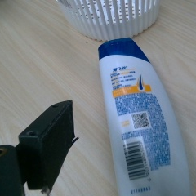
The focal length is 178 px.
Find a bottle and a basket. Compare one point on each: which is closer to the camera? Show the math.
Bottle: pixel (139, 114), depth ≈ 14.6 cm
Basket: pixel (110, 16), depth ≈ 19.4 cm
Comparison: 14.6 < 19.4
Answer: bottle
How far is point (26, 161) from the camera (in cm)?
6.6
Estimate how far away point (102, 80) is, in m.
0.175
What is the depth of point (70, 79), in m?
0.216
